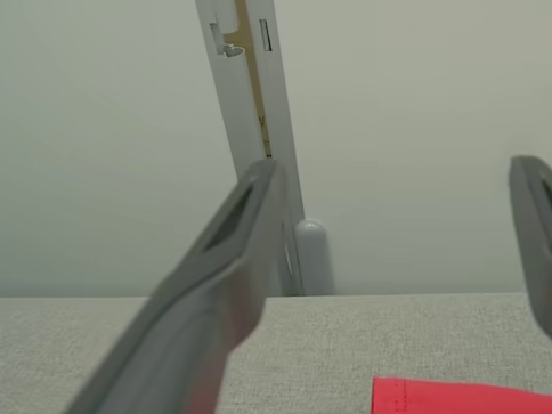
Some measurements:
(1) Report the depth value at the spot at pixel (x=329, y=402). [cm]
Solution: 35.8
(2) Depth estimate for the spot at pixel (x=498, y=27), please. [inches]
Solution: 21.1
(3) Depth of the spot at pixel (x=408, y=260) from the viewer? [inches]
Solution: 28.5
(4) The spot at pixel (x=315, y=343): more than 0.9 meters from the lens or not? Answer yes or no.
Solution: No
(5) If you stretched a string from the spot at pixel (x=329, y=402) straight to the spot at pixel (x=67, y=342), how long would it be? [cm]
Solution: 19.5
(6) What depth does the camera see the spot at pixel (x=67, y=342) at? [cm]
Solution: 43.8
